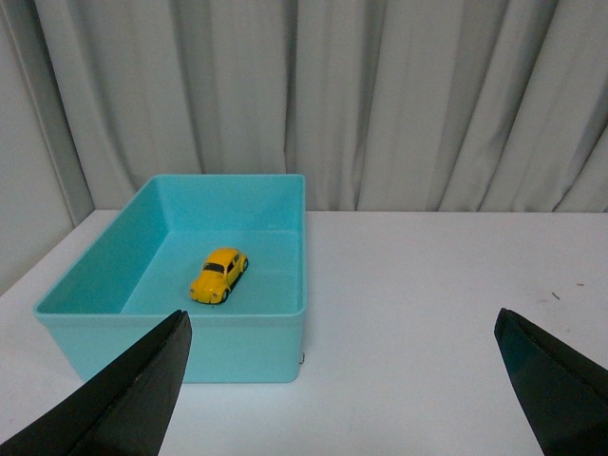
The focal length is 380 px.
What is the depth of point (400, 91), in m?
0.56
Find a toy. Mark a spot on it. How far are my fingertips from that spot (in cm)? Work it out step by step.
Where the fingertips would meet: pixel (336, 313), depth ≈ 10.2 cm
Toy: pixel (218, 275), depth ≈ 45.7 cm
Forward = object depth − fingertip depth = 45.7 − 10.2 = 35.5 cm
Right of the fingertips ≈ -11.1 cm
Down from the fingertips ≈ 3.0 cm
Total distance = √(forward² + right² + down²) = √(35.5² + (-11.1)² + 3.0²) = 37.3 cm
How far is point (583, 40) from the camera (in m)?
0.52
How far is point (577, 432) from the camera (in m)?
0.07
